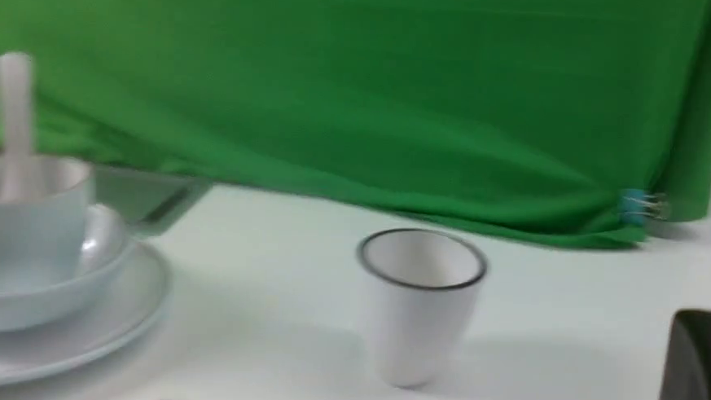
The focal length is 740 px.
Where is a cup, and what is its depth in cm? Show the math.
Position in the image: (425, 269)
Opposite edges: (420, 229), (431, 378)
Span in the image = √((431 - 420)² + (378 - 229)²) = 149 px
Actual span ≈ 9.0 cm
Depth = focal length · actual span / span in the image = 740 · 9.0 / 149 = 44.7 cm
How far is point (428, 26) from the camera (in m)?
0.620
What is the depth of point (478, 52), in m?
0.625
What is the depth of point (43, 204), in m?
0.401
